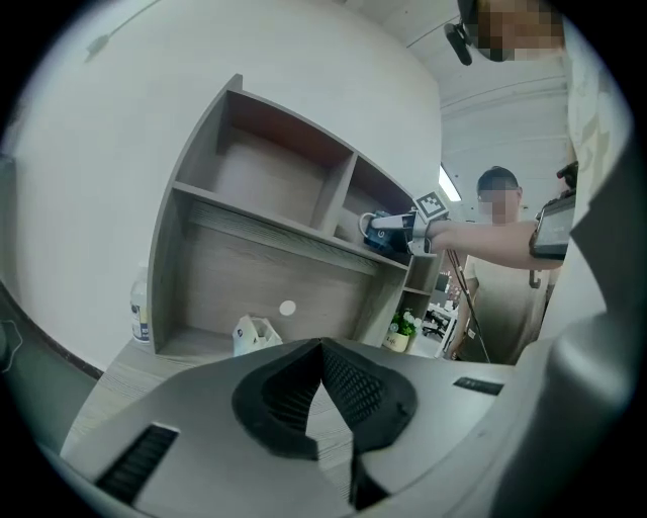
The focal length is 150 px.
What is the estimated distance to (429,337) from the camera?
288.3cm

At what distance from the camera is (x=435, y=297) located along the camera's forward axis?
2236mm

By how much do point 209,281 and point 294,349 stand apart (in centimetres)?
37.3

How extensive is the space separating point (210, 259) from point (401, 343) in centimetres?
76.7

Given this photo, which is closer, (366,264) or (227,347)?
(227,347)

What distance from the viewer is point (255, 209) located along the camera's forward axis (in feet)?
0.819

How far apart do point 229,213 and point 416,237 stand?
0.441 metres

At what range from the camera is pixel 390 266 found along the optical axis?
532 mm

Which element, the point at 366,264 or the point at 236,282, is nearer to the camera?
the point at 236,282

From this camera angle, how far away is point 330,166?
0.403 m

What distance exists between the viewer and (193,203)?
27.9 cm

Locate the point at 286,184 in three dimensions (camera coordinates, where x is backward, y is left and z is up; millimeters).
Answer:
(-388, 106, 205)

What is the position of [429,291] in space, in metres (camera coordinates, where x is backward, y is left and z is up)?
(-0.615, -0.478, -0.151)

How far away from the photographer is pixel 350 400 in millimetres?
63

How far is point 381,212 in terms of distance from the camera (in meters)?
0.371

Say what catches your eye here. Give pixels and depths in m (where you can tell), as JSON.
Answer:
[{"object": "bottle", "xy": [139, 310]}, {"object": "potted plant", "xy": [401, 329], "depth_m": 0.574}]

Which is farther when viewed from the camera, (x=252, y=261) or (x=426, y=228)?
(x=252, y=261)

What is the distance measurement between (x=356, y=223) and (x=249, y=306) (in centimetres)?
42.6
